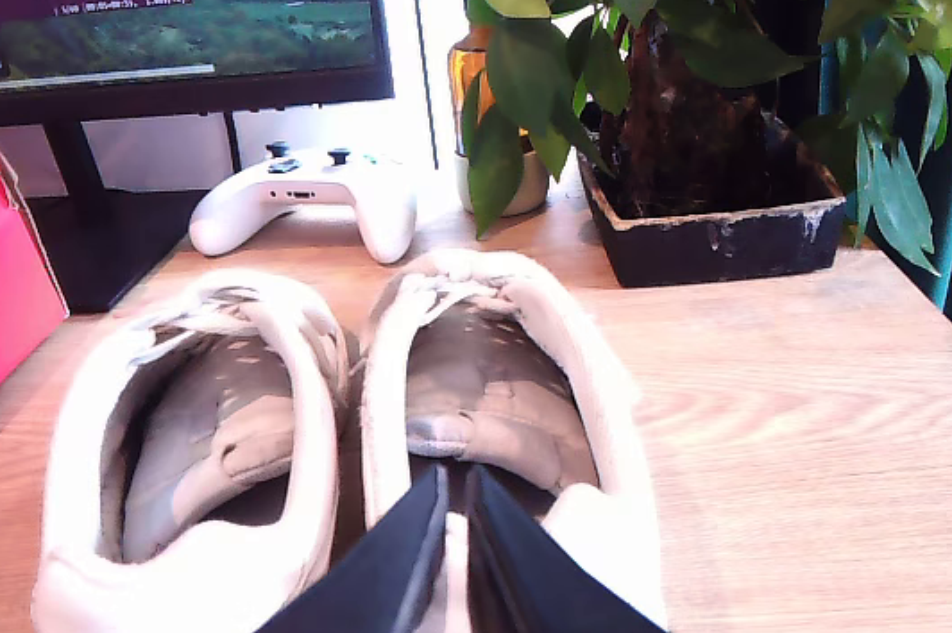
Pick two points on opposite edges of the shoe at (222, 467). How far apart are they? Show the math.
Real size ≈ 8.6 cm
Edges: (50, 449), (334, 479)
Size in the image = √((334 - 50)² + (479 - 449)²) = 286 px
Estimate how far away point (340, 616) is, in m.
0.085
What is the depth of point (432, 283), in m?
0.270
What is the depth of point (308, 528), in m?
0.218
